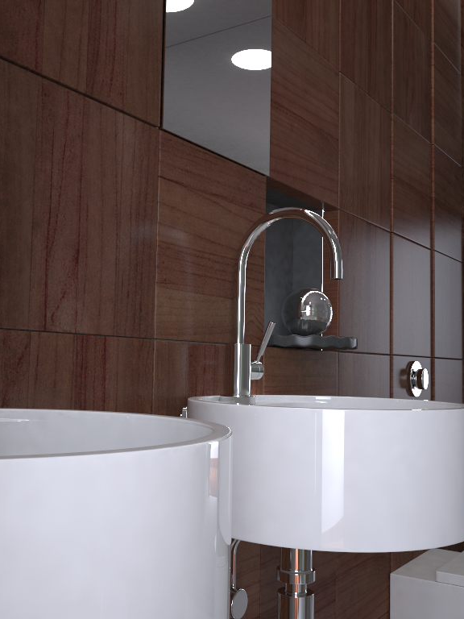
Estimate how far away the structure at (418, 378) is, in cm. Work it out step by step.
Opposite edges: (417, 360), (416, 397)
True size ≈ 10.0 cm
Size in pixels = √((417 − 416)² + (397 − 360)²) = 37 px
Focal length ≈ 710 px
Distance = focal length × true size ÷ size in pixels = 710 × 10.0 ÷ 37 = 191.9 cm
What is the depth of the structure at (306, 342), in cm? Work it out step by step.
Opposite edges: (269, 340), (356, 343)
True size ≈ 17.6 cm
Size in pixels = √((356 − 269)² + (343 − 340)²) = 87 px
Distance = focal length × true size ÷ size in pixels = 710 × 17.6 ÷ 87 = 143.6 cm
